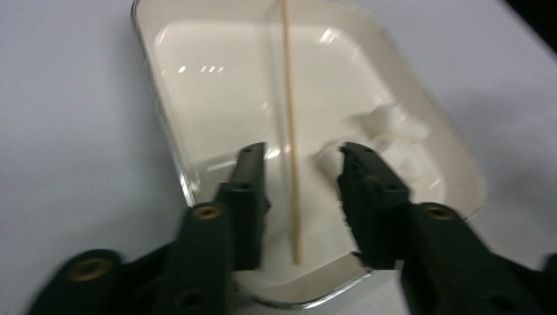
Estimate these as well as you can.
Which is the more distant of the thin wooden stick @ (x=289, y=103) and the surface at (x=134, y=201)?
The thin wooden stick @ (x=289, y=103).

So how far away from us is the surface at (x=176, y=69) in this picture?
13.4 cm.

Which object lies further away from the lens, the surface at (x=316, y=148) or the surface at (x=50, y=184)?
The surface at (x=316, y=148).

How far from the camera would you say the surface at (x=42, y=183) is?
9.3 cm.

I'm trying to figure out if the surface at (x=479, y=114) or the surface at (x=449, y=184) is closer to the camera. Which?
The surface at (x=449, y=184).

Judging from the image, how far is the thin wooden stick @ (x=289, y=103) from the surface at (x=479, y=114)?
16.6 cm.

